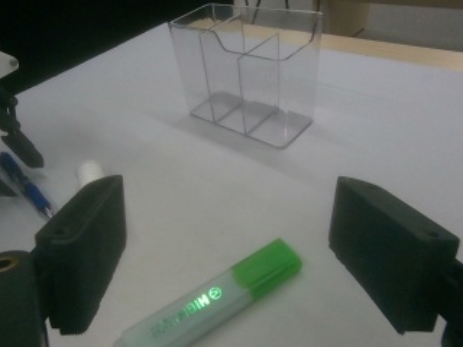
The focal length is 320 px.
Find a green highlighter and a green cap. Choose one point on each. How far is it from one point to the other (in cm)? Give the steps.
Green highlighter: pixel (196, 314), depth ≈ 17.8 cm
Green cap: pixel (272, 263), depth ≈ 19.4 cm
Difference in the image plane ≈ 5.3 cm
Depth difference = 19.4 − 17.8 = 1.6 cm
Straight-line distance = √(difference in the image plane² + depth difference²) = √(5.3² + 1.6²) = 5.5 cm
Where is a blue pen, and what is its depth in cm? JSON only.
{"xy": [6, 162], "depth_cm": 33.6}
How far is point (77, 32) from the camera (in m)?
0.79
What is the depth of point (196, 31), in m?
0.27
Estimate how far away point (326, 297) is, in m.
0.19
